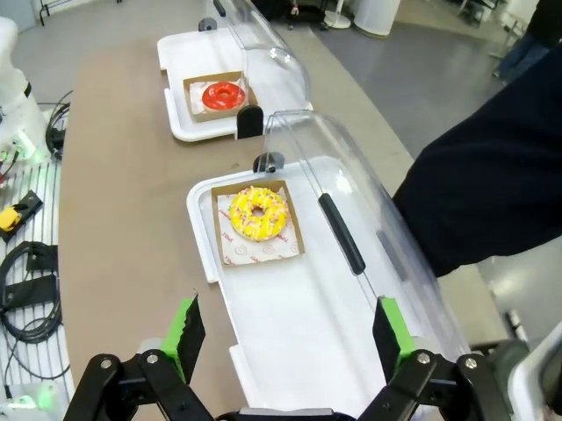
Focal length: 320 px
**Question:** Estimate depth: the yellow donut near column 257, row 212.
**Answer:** approx. 523 mm

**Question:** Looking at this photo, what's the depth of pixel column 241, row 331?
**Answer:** approx. 433 mm

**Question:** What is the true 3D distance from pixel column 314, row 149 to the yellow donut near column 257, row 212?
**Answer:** approx. 168 mm

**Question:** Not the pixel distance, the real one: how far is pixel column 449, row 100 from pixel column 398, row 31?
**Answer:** approx. 1267 mm

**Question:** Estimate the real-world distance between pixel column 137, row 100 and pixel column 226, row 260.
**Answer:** approx. 464 mm

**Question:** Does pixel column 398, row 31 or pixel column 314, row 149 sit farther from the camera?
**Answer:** pixel column 398, row 31

